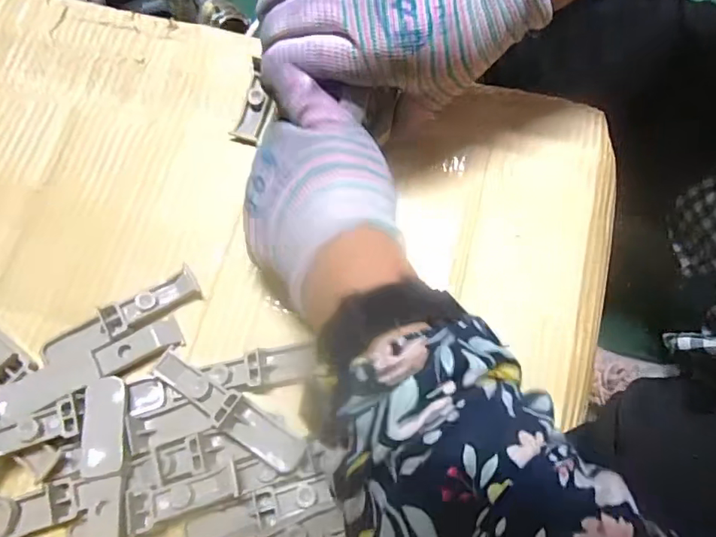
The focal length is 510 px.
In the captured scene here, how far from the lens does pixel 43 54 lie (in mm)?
382

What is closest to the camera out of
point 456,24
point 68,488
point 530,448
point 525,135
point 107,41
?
point 530,448

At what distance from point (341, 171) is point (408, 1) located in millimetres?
90

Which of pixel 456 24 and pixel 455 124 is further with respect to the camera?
pixel 455 124

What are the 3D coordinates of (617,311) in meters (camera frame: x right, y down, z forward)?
(0.297, 0.049, 0.572)

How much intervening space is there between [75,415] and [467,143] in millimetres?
291

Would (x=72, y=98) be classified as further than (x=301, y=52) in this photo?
Yes

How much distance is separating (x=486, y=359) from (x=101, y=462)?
0.219 metres

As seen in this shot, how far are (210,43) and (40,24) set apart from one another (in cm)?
12.7

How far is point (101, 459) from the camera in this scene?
0.280 meters

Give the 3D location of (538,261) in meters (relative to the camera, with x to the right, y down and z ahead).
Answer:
(0.122, -0.005, 0.340)

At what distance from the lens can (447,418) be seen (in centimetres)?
16.2

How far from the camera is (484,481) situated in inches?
5.89

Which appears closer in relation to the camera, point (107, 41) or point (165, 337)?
point (165, 337)

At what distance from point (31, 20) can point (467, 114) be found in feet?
1.068

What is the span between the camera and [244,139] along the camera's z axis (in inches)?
13.97

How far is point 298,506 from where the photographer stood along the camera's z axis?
0.279 metres

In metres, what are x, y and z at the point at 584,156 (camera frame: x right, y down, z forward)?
(0.153, -0.076, 0.339)

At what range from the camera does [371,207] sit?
24.1 centimetres

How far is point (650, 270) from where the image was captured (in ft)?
1.815

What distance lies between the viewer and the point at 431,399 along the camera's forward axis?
168mm

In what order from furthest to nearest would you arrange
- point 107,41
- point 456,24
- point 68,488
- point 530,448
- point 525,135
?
point 107,41 > point 525,135 > point 68,488 > point 456,24 > point 530,448

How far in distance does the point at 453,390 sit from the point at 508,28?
198mm
